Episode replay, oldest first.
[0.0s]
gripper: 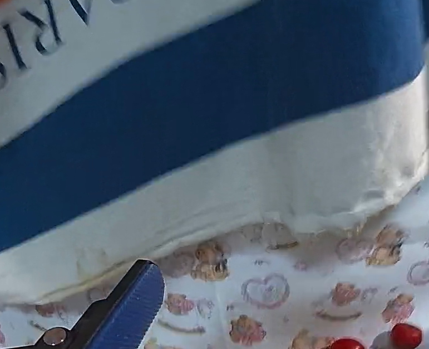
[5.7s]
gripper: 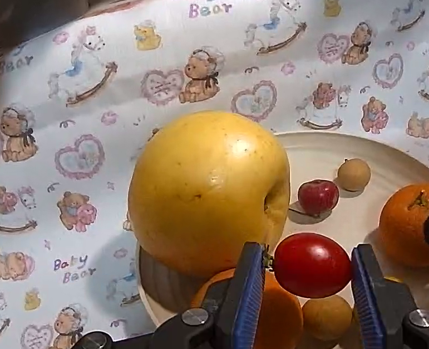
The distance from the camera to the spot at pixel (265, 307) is 0.13 m.
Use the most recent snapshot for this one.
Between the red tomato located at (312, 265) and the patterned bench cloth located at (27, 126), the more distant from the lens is the patterned bench cloth.
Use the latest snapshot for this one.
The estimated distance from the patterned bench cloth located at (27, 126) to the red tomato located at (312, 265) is 0.20 m.
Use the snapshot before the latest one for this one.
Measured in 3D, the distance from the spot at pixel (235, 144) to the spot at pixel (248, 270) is 0.12 m.
